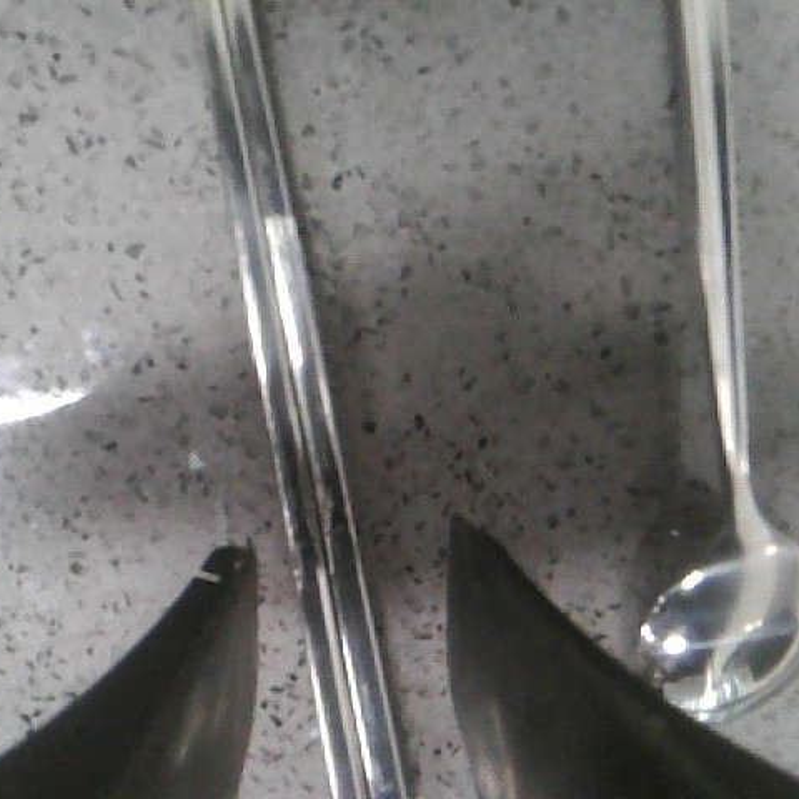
end effector move to the spoon located at (x=731, y=631) (L/R, U/D, F/B):
right 7.0 cm, then down 2.8 cm, then forward 3.2 cm
